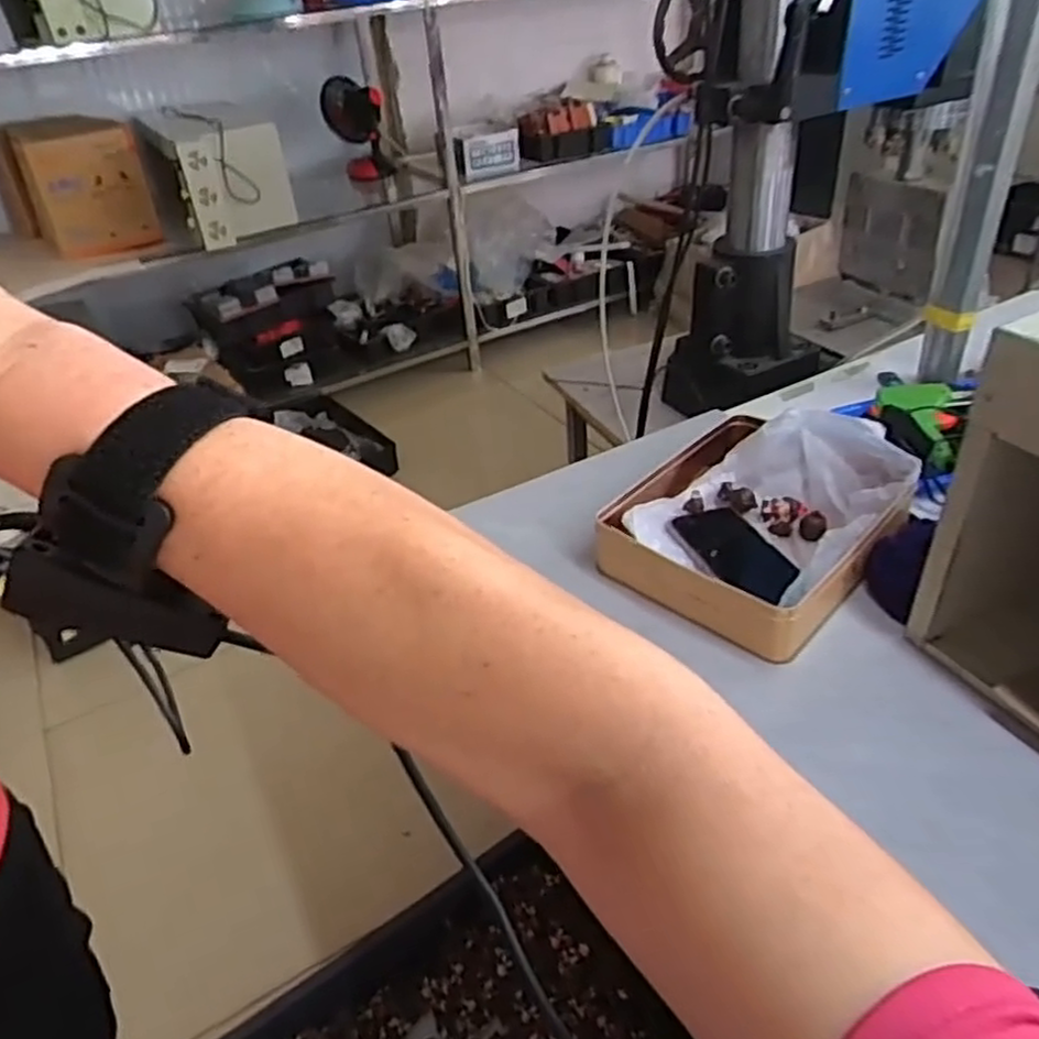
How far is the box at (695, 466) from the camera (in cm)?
79.2
